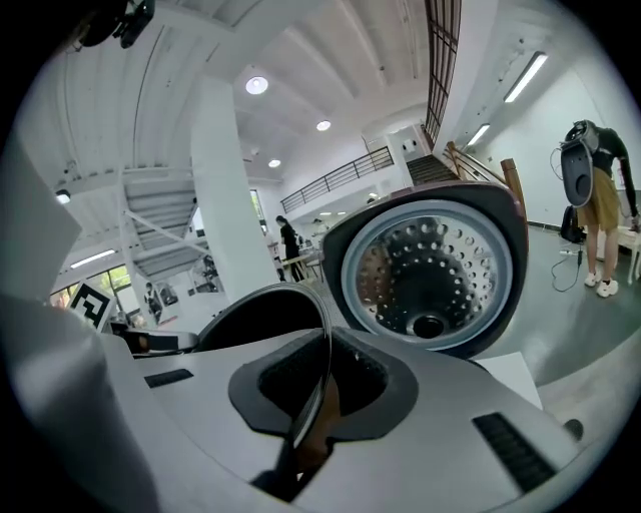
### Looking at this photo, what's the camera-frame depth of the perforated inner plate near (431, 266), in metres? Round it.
Its depth is about 0.16 metres.

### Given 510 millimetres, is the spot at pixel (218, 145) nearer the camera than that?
no

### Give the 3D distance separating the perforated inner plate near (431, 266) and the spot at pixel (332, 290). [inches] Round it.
It comes to 6 inches.

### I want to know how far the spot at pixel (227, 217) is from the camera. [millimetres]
Roughly 677 millimetres from the viewpoint.

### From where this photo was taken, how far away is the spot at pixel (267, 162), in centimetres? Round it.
586 centimetres, roughly.

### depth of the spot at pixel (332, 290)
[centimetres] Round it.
The depth is 23 centimetres.

